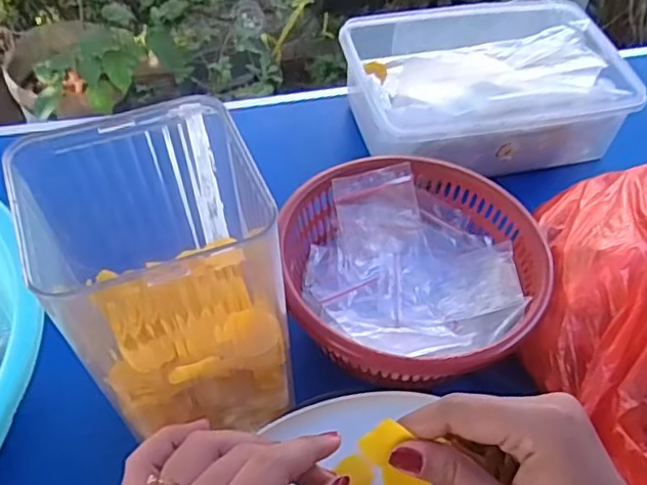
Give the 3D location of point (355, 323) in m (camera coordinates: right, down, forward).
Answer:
(0.022, 0.054, 0.419)

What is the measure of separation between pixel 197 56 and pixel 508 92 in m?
1.009

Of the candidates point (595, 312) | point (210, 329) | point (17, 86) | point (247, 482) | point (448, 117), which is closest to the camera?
point (247, 482)

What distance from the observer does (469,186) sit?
46.3 centimetres

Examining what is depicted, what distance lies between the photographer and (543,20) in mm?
608

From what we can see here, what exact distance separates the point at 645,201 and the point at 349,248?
203 millimetres

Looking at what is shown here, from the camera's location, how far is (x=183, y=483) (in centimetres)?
26.9

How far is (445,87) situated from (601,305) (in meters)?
0.254

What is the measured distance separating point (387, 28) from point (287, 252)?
0.271 m

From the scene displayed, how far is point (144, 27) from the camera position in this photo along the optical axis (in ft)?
4.197

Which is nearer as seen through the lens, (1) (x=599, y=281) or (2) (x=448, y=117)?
(1) (x=599, y=281)

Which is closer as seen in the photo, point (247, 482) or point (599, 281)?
point (247, 482)

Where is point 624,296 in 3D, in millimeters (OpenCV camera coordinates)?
(180, 32, 369)

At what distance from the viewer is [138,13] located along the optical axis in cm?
127.5

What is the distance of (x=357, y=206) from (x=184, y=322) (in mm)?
175

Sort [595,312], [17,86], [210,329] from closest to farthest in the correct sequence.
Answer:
[210,329]
[595,312]
[17,86]

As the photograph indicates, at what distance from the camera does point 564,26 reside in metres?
0.593

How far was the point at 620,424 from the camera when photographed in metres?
0.334

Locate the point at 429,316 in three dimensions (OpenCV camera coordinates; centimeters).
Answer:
(7.1, 5.0, 42.1)

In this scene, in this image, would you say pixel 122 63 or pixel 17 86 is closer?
pixel 122 63

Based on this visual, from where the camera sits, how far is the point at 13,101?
136.5 centimetres

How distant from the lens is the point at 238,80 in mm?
1572

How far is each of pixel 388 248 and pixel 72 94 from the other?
1159 mm
